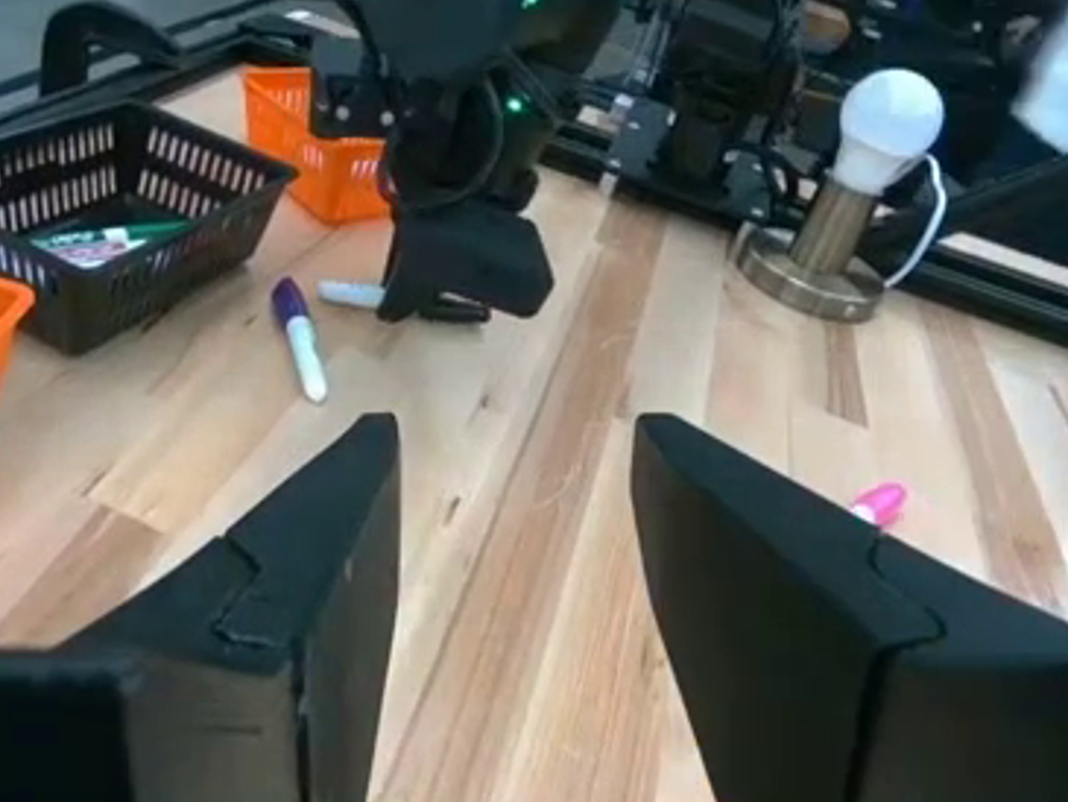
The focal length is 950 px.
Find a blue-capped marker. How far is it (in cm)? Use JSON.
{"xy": [288, 300], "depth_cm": 45.9}
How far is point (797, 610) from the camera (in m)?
0.069
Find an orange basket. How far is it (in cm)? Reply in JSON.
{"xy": [337, 162], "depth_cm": 53.2}
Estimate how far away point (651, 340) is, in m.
0.532
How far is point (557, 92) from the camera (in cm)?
39.9
